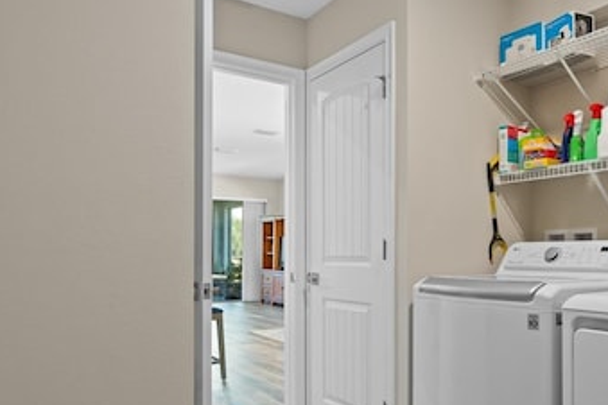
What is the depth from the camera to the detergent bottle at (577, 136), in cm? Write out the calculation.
Edge pixels: (579, 109), (575, 161)
Physical size across the line of sight: about 21.6 cm
Size in pixels = sqrt((579 - 575)^2 + (161 - 109)^2) = 52 px
Focal length: about 550 px
Depth = focal length * physical size / size in pixels = 550 * 21.6 / 52 = 228.5 cm
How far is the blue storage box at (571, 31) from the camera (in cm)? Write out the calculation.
Edge pixels: (543, 35), (593, 17)
Physical size across the line of sight: about 22.3 cm
Size in pixels = sqrt((593 - 543)^2 + (35 - 17)^2) = 53 px
Depth = focal length * physical size / size in pixels = 550 * 22.3 / 53 = 231.4 cm
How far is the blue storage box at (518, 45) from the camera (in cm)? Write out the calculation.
Edge pixels: (498, 51), (543, 34)
Physical size across the line of sight: about 21.1 cm
Size in pixels = sqrt((543 - 498)^2 + (51 - 34)^2) = 48 px
Depth = focal length * physical size / size in pixels = 550 * 21.1 / 48 = 241.8 cm
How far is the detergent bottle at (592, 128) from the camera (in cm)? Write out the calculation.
Edge pixels: (596, 102), (589, 160)
Physical size across the line of sight: about 23.3 cm
Size in pixels = sqrt((596 - 589)^2 + (160 - 102)^2) = 58 px
Depth = focal length * physical size / size in pixels = 550 * 23.3 / 58 = 220.9 cm
